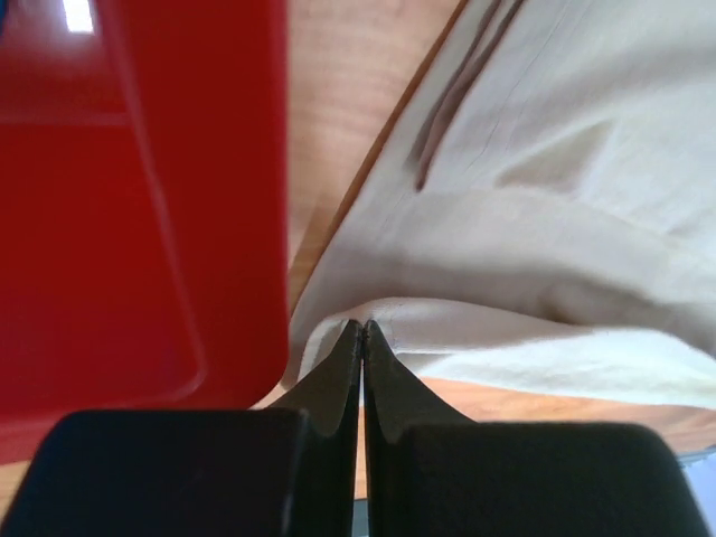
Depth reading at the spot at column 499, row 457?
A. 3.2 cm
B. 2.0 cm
A. 3.2 cm
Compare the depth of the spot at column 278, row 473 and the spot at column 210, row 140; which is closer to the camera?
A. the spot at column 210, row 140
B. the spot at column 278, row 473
B. the spot at column 278, row 473
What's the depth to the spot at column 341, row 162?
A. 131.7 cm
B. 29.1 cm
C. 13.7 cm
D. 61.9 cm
C. 13.7 cm
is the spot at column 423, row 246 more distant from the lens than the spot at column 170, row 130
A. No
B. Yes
B. Yes
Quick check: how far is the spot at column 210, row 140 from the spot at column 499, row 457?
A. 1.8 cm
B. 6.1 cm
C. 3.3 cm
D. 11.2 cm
D. 11.2 cm
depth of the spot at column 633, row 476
3.1 cm.
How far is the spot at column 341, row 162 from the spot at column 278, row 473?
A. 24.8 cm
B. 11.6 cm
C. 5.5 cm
B. 11.6 cm
